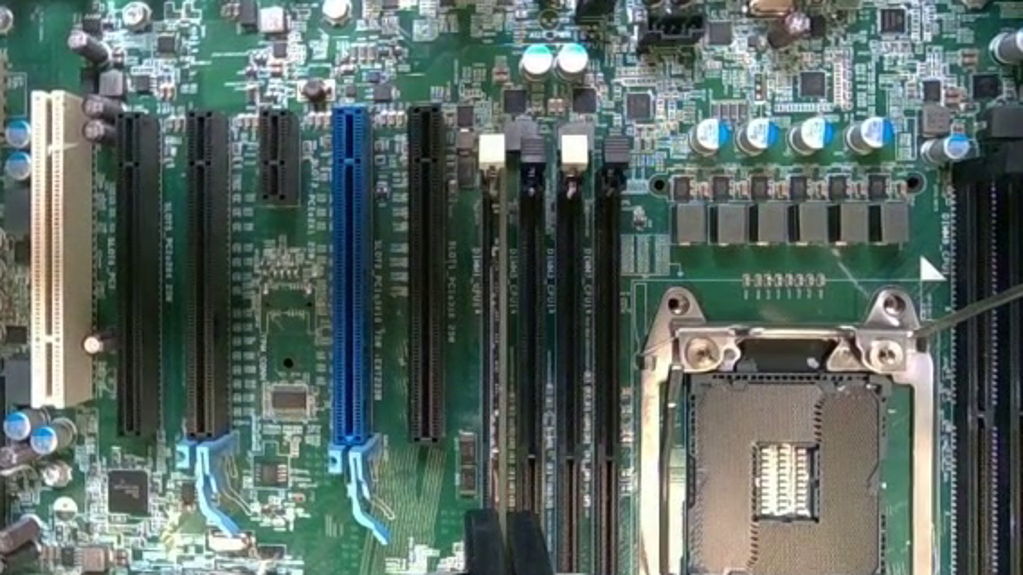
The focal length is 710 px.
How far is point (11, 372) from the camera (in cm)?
20.2
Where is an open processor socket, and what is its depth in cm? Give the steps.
Pixel: (780, 474)
Edge pixels: (640, 483), (933, 481)
Apparent size = sqrt((933 - 640)**2 + (483 - 481)**2) = 293 px
True size ~ 7.7 cm
Depth = focal length * true size / apparent size = 710 * 7.7 / 293 = 18.7 cm
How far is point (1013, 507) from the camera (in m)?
0.18
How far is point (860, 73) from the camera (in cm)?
18.8
